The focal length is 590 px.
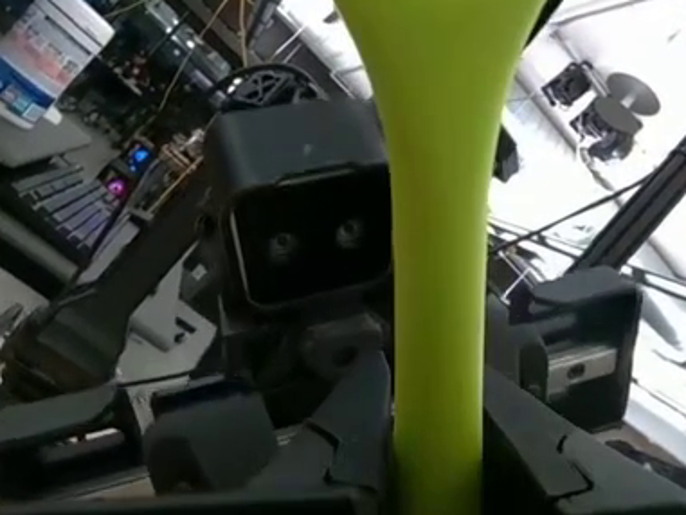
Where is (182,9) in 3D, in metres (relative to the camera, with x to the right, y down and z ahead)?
(-1.246, -1.933, 4.641)

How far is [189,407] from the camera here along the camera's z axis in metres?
0.141

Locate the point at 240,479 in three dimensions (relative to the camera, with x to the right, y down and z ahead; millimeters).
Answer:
(-23, 51, 132)

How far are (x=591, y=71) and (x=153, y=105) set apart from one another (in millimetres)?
3264

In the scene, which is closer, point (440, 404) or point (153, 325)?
point (440, 404)

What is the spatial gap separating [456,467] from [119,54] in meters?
5.147

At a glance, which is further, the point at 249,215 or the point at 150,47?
the point at 150,47

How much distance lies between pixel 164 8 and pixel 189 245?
184.73 inches

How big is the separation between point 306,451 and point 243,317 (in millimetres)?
98

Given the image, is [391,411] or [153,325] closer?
[391,411]

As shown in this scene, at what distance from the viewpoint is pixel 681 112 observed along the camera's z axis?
3.722m

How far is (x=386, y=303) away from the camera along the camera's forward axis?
0.173 m

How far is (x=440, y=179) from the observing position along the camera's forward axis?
6.9 cm

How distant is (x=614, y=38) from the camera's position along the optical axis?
12.726 feet

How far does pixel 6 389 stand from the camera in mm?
537

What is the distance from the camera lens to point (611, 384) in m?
0.181

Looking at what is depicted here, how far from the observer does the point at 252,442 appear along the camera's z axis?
0.445ft

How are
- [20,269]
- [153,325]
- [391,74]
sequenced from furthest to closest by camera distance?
[153,325] → [20,269] → [391,74]

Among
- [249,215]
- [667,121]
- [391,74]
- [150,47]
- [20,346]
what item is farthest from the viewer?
[150,47]

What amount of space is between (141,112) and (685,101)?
12.929 ft

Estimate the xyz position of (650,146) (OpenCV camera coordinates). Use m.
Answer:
(2.165, -0.777, 4.008)

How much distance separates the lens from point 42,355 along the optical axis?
0.513 meters
